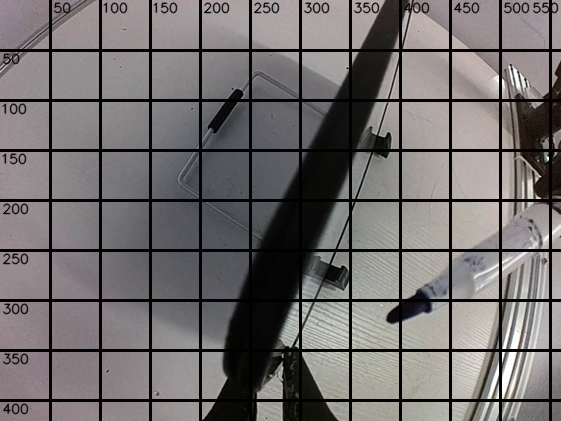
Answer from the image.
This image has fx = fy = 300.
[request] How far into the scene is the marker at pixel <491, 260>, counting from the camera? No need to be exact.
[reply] Roughly 44 millimetres from the viewpoint.
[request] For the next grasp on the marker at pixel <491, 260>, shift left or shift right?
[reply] Pretty sure it's right.
